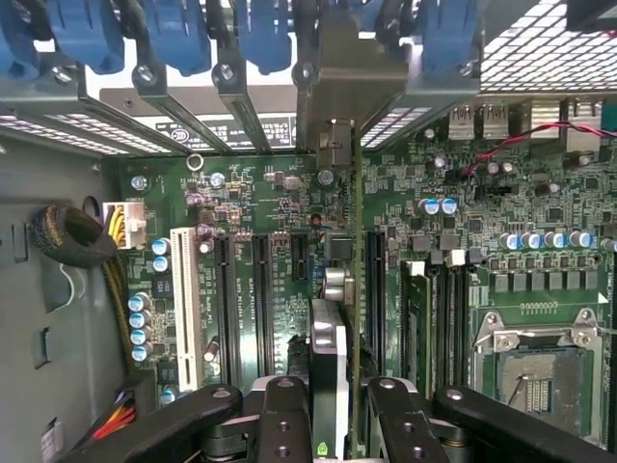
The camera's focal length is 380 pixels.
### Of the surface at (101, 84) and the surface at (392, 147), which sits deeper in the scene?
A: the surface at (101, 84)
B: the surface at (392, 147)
B

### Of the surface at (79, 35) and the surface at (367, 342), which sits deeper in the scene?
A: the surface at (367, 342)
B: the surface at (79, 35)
A

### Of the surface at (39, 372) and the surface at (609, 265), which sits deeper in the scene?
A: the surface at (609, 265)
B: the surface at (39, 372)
A

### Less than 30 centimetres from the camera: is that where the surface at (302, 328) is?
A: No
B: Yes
B

